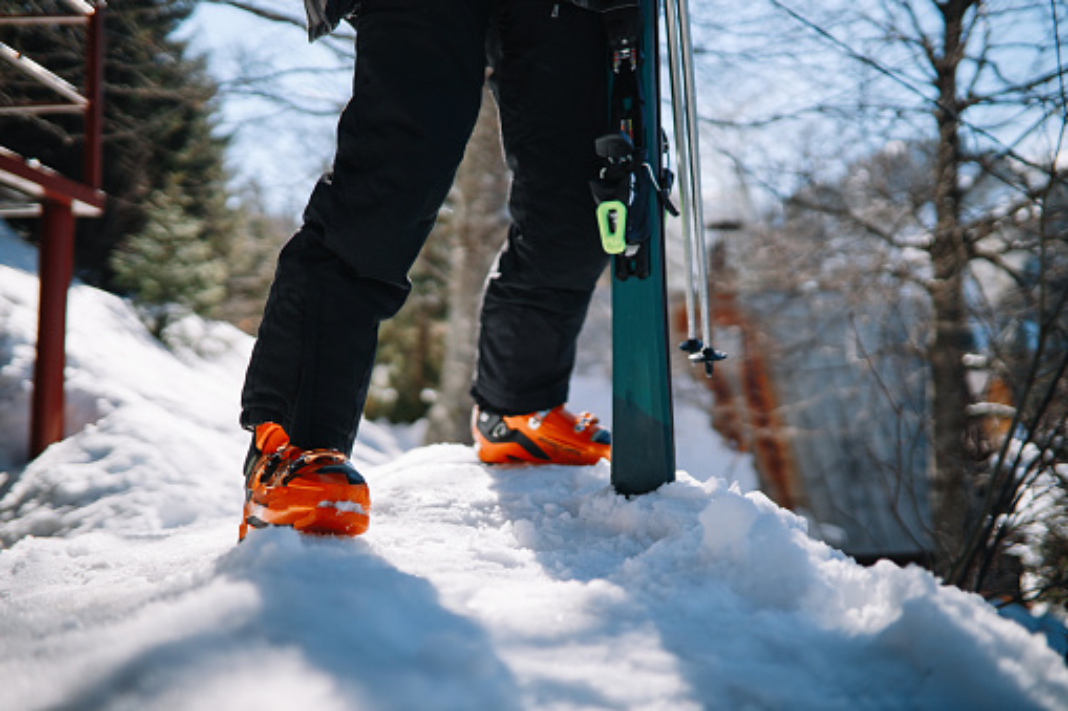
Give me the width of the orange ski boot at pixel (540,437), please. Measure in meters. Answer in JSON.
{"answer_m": 0.11}

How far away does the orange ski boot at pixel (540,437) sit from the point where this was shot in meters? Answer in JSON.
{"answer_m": 1.74}

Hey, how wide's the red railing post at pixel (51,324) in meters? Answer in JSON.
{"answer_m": 0.08}

